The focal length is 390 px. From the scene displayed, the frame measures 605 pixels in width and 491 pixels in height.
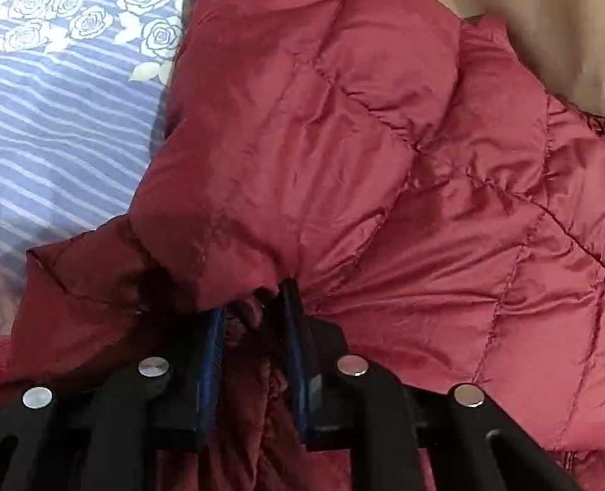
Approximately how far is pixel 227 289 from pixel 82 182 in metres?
0.065

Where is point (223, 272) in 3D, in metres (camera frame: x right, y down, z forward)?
(-0.020, 0.007, 0.098)

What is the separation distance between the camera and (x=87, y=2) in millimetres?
133

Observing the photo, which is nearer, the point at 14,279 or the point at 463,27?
the point at 14,279

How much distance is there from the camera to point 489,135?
161 mm

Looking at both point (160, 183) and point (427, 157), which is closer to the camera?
point (160, 183)

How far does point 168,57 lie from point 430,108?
0.115 m

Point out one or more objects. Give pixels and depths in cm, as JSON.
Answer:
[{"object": "floral striped bedsheet", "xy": [1, 112], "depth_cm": 11.0}, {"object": "maroon puffer jacket", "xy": [408, 176], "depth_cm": 14.2}]

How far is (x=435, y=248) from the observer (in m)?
0.131

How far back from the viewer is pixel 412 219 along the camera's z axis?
134 millimetres

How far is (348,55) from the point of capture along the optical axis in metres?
0.134

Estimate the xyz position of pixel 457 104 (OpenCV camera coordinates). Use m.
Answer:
(0.074, -0.063, 0.161)

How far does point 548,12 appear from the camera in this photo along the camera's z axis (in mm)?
237

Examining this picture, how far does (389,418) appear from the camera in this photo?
0.069 m

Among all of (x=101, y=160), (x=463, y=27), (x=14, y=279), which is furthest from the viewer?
(x=463, y=27)

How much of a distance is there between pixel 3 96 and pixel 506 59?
0.874 ft

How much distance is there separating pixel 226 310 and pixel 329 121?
7.1cm

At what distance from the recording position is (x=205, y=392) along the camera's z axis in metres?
0.077
